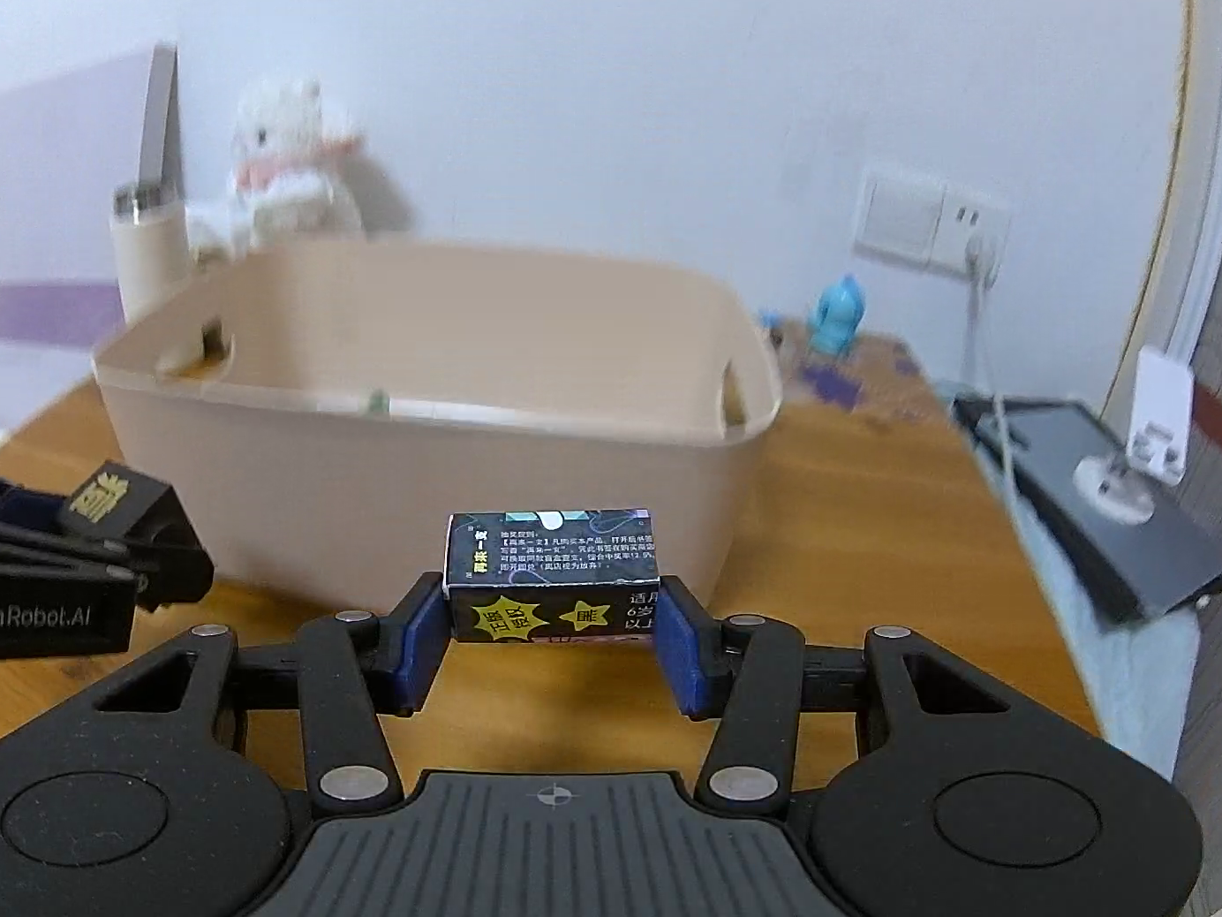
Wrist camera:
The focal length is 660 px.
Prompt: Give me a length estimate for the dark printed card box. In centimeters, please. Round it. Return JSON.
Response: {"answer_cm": 4}

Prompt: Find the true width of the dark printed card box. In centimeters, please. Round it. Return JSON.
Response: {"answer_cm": 3}

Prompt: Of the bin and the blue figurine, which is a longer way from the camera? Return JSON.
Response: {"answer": "blue figurine"}

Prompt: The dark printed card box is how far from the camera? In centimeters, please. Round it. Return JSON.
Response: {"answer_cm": 13}

